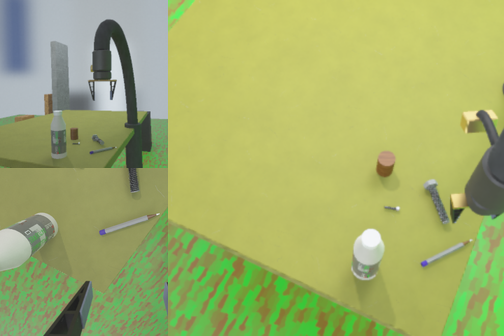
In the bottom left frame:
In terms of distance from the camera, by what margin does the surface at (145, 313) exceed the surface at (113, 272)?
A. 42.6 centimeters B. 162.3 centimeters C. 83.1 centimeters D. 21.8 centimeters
C.
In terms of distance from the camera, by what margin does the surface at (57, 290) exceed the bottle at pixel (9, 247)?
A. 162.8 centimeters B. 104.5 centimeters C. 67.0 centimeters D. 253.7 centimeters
B.
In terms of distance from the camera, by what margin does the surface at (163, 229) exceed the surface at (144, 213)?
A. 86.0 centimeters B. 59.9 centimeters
B.
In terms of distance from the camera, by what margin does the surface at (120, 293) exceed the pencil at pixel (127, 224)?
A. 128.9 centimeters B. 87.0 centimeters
B.
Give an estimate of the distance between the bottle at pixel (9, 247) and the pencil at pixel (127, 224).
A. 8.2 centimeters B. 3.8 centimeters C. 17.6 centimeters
C.
